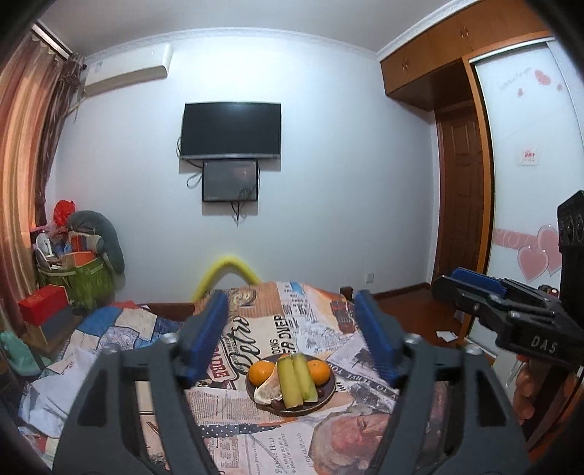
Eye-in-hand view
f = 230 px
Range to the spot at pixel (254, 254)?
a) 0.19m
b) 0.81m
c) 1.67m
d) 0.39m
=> c)
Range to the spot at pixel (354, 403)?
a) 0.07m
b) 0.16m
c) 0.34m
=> c)
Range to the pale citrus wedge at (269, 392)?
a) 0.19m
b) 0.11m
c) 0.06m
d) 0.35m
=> d)
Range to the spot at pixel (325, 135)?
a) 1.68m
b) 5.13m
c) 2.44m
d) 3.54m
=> a)
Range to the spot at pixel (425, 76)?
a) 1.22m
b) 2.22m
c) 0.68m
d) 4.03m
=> a)
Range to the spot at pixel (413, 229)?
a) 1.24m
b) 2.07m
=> b)
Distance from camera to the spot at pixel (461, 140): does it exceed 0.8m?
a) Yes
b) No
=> a)
